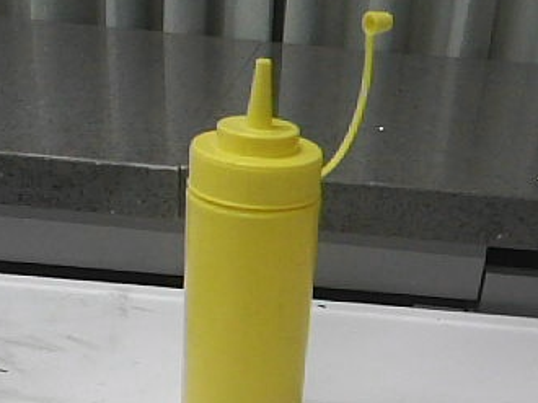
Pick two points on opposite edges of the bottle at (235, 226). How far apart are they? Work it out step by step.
Physical size ≈ 6.2 cm
Edges: (184, 215), (316, 245)
Apparent size = sqrt((316 - 184)^2 + (245 - 215)^2) = 135 px
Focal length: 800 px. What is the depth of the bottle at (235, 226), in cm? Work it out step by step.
Distance from the camera = focal length * physical size / apparent size = 800 * 6.2 / 135 = 36.7 cm
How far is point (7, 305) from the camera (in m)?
0.56
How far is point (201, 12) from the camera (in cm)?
114.1
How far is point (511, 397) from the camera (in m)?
0.50
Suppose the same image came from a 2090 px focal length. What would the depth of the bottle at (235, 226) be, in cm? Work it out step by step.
Distance from the camera = focal length * physical size / apparent size = 2090 * 6.2 / 135 = 96.0 cm
